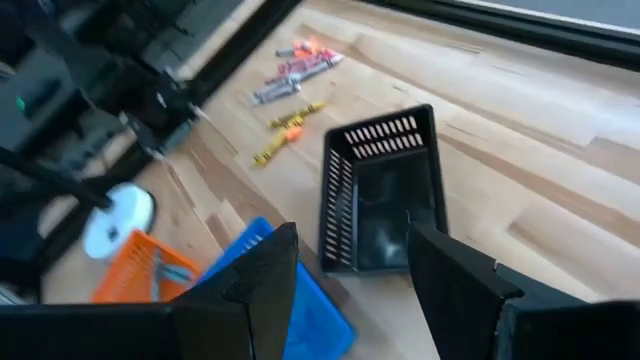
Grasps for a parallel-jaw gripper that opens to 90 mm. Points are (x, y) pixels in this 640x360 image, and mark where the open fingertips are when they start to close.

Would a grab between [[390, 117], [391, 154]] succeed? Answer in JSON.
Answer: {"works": true}

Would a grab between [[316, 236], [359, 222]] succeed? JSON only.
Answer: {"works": true}

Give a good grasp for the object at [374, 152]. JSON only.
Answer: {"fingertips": [[317, 173], [363, 168]]}

